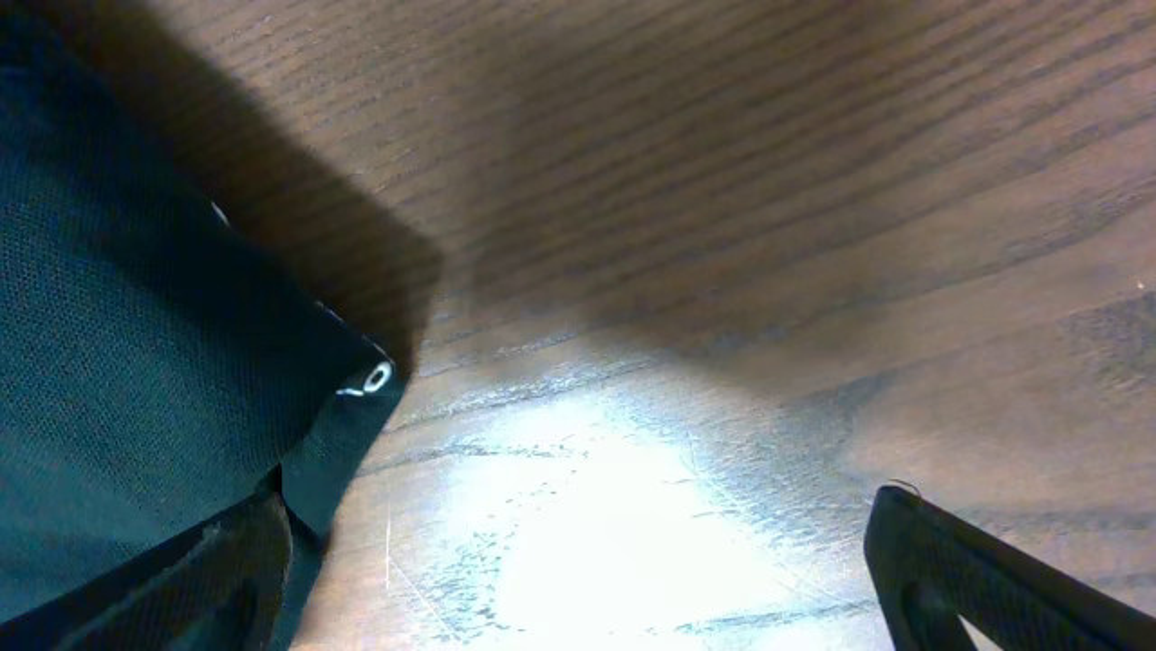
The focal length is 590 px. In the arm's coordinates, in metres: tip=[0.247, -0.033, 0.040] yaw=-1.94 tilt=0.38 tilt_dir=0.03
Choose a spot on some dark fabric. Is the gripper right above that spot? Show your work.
Dark fabric: pixel (177, 364)
Spot straight below the gripper: (604, 447)
Offset right in the picture ≈ -0.085 m
Offset up in the picture ≈ 0.023 m
Picture right, in the arm's axes = (cos(yaw), sin(yaw)) = (cos(-1.94), sin(-1.94)) = (-0.361, -0.933)
Picture up, in the arm's axes = (-sin(yaw), cos(yaw)) = (0.933, -0.361)
Move = offset right * picture right + offset up * picture up = -0.085 * (-0.361, -0.933) + 0.023 * (0.933, -0.361) = (0.052, 0.071) m
New position = tip + move = (0.247, -0.033) + (0.052, 0.071) = (0.299, 0.038) m
Distance to move = sqrt(0.052^2 + 0.071^2) = 0.088 m
Lined up (within 0.02 m)? 0.088 >= 0.02, so no
